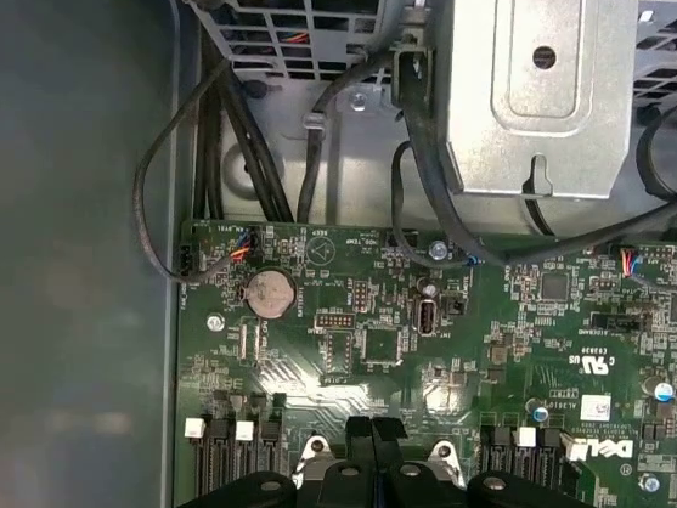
How much is the distance from the motherboard at column 467, row 370 to the spot at pixel column 332, row 415 (centimeters)? Leave out the unit.
6.3
Looking at this photo, what's the depth of the motherboard at column 467, row 370 (centimeters)? Leave out the unit.
21.2
Distance of the spot at pixel column 426, row 226 from the lens (centimeters)? Leave out the unit.
21.8
